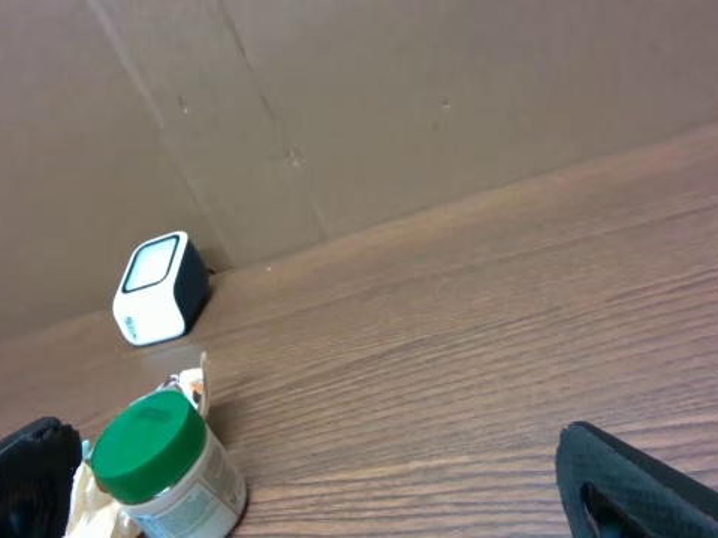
What is the distance between the camera and point (231,148)? Give it in centimeters. Round it. Answer in a sentence.
Measured from the camera, point (231,148) is 60 cm away.
What distance is point (334,154) from the camera at? Give it in centimeters. Round it. Answer in a sentence.
The z-distance from the camera to point (334,154) is 60 cm.
I'm trying to figure out if point (228,190) or point (89,401) is closer to the camera. Which? Answer in a sentence.
Between point (228,190) and point (89,401), the one closer to the camera is point (89,401).
